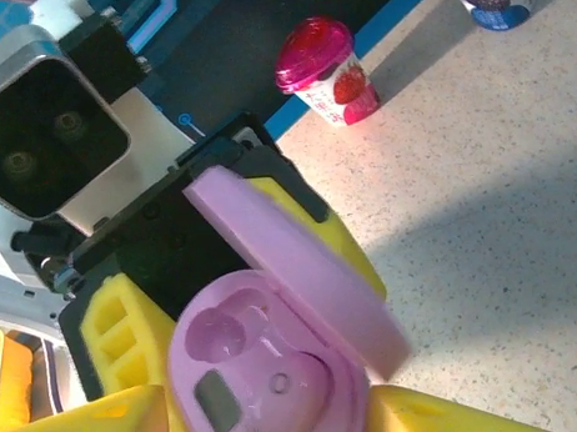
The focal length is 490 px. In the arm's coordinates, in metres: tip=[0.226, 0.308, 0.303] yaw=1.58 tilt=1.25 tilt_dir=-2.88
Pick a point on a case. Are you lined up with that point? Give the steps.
Case: at (234, 423)
Going straight down, the gripper lands at: (286, 418)
Offset right in the image: about -0.013 m
Offset up in the image: about 0.001 m
Image right, in the arm's axes = (cos(yaw), sin(yaw)) = (cos(1.58), sin(1.58)) = (-0.009, 1.000)
Image up, in the arm's axes = (-sin(yaw), cos(yaw)) = (-1.000, -0.009)
Move = offset right * image right + offset up * image up = -0.013 * (-0.009, 1.000) + 0.001 * (-1.000, -0.009) = (-0.001, -0.013) m
New position = tip + move = (0.226, 0.308) + (-0.001, -0.013) = (0.225, 0.295) m
Length of the move = sqrt((-0.001)^2 + (-0.013)^2) = 0.013 m
Lined up (within 0.02 m)? 0.013 < 0.02, so yes
